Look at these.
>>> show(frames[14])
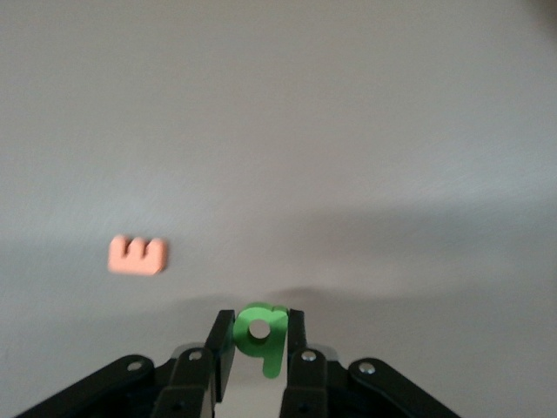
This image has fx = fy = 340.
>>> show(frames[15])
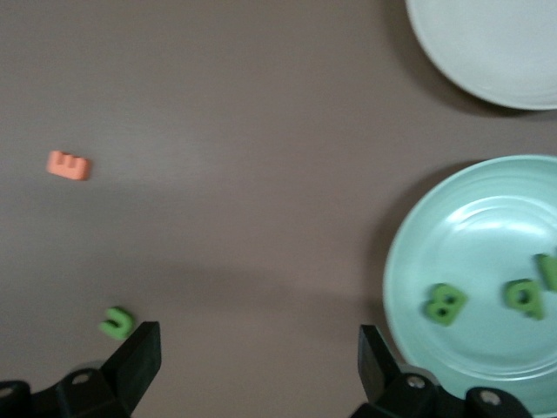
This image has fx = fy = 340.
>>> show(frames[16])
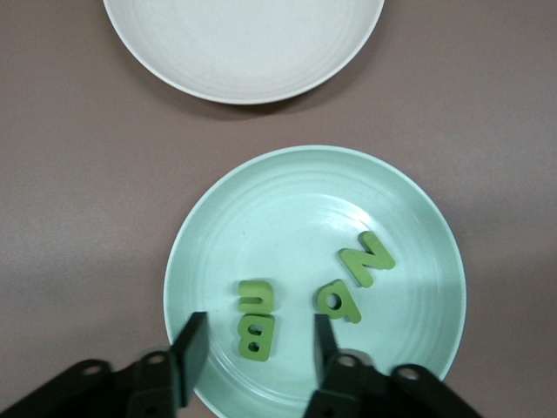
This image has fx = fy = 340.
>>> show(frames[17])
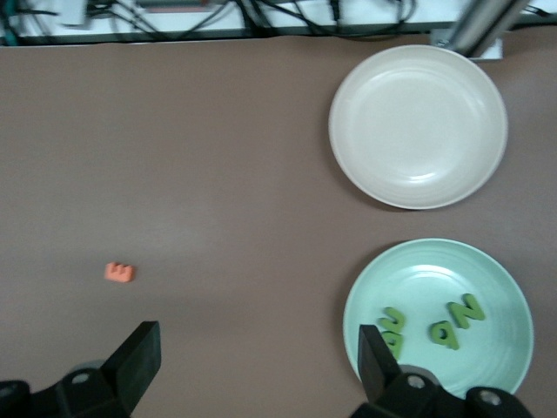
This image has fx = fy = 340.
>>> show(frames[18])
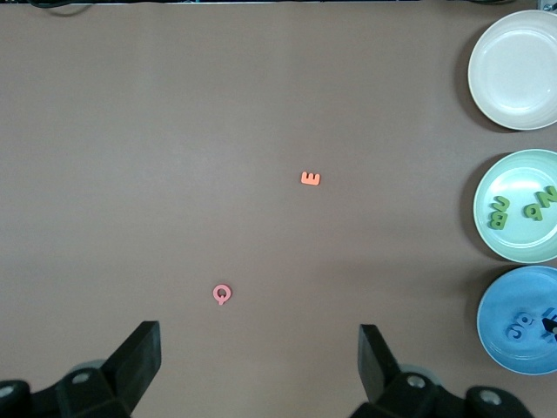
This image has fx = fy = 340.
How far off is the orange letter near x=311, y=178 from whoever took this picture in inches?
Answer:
24 inches
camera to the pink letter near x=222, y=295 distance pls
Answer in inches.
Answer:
25 inches
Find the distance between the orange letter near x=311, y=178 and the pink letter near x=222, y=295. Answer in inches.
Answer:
11 inches
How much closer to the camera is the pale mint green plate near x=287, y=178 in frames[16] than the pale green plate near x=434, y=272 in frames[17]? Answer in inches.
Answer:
6 inches
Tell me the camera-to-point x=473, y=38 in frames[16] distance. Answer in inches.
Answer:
10 inches
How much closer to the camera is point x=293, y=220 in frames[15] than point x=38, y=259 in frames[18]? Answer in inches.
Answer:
14 inches
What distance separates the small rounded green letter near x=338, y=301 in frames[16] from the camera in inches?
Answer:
9 inches
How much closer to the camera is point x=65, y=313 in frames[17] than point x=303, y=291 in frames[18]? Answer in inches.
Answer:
8 inches
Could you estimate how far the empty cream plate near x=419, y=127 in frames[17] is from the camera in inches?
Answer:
16 inches
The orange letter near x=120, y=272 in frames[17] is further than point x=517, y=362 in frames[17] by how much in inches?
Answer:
3 inches
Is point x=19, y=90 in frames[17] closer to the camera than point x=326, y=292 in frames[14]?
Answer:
no
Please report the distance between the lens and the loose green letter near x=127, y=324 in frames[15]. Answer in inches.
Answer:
12 inches
